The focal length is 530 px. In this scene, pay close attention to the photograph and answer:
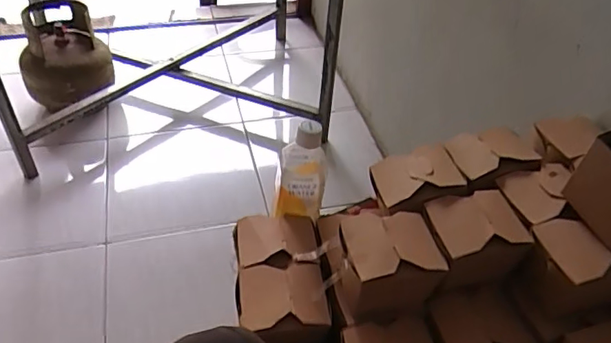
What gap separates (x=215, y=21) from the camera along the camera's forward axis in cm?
212.5

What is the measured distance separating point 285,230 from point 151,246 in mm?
744

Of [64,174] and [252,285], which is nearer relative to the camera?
[252,285]

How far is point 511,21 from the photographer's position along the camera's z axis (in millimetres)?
1334

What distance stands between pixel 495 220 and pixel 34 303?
3.458ft

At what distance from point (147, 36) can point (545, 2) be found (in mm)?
1443

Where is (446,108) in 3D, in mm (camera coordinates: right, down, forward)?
(410, -185, 1558)

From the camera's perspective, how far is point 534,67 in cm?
142.1

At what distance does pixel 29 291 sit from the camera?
1.217m

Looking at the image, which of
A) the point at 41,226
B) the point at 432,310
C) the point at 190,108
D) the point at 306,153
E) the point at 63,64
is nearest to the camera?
the point at 432,310

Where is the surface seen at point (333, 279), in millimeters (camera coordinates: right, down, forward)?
(31, 117, 579)

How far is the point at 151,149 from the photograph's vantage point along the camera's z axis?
1.742m

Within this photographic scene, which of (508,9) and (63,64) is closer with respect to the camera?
(508,9)

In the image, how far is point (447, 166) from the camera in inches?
24.61

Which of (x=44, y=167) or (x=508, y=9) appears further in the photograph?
(x=44, y=167)

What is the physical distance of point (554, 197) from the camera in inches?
24.38

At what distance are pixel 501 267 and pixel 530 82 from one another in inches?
39.60

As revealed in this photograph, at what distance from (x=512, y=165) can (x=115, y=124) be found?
1.340 m

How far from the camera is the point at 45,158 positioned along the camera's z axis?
5.294ft

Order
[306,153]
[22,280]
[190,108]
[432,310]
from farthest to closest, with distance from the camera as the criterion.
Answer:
[190,108] > [22,280] > [306,153] > [432,310]

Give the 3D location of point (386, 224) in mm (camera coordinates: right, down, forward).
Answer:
(88, 57, 575)

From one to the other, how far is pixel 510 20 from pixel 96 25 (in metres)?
1.571

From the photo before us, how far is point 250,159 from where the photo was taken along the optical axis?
6.148ft
